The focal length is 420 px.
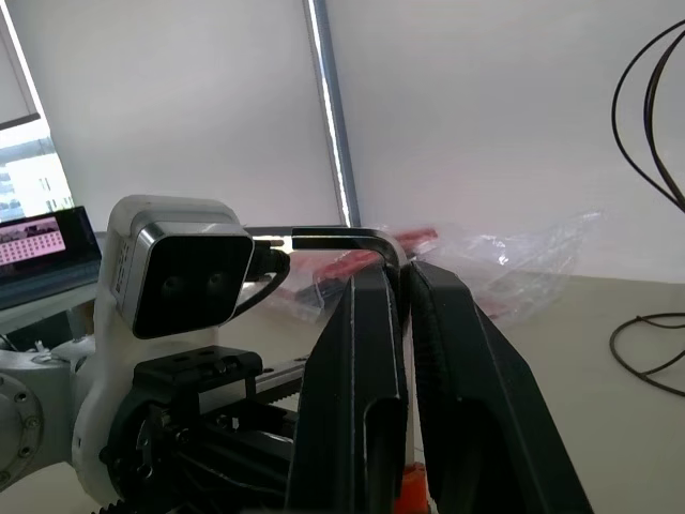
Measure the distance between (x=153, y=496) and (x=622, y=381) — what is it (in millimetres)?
383

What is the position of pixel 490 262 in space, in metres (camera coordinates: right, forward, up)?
(0.203, 0.565, -0.007)

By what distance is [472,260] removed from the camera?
0.584 meters

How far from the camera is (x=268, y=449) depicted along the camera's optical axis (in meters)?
0.116

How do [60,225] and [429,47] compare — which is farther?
[60,225]

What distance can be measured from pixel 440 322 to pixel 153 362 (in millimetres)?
121

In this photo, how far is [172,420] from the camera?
0.433 feet

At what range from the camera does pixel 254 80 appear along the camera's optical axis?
35.43 inches

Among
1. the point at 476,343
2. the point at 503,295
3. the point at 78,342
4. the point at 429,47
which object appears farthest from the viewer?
the point at 429,47

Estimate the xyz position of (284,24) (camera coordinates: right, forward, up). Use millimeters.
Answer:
(-107, 836, 464)

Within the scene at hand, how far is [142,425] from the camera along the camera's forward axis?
0.140 meters

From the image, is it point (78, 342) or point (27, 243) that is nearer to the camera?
point (78, 342)

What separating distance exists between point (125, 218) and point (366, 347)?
0.106 metres

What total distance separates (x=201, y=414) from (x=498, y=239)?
0.545 m

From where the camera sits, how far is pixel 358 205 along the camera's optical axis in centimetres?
90.4

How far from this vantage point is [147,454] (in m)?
0.133

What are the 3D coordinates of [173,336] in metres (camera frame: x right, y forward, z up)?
(-0.062, 0.161, -0.030)

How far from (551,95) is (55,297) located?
1181 mm

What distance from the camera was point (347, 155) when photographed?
0.875 m

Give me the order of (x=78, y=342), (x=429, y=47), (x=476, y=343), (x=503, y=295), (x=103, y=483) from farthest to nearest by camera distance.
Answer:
(x=429, y=47) → (x=503, y=295) → (x=78, y=342) → (x=103, y=483) → (x=476, y=343)

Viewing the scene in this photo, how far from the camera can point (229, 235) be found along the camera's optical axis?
0.152 meters

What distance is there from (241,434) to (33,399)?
11.2 cm

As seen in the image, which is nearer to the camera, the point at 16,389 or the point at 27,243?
the point at 16,389
